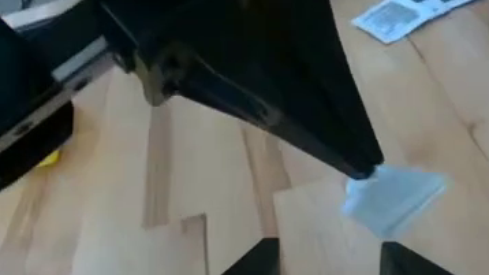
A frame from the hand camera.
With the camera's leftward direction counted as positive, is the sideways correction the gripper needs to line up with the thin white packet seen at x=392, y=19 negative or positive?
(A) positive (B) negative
(B)
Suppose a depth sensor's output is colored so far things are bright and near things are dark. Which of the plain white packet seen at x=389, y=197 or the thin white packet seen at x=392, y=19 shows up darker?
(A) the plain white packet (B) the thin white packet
(A)
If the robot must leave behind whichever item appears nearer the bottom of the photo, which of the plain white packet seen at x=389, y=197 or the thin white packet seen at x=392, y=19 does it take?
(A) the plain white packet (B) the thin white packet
(B)
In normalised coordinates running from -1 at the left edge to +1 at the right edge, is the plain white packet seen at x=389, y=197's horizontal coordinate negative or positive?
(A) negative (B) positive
(B)
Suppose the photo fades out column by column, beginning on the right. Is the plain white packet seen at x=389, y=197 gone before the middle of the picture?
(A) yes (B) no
(A)
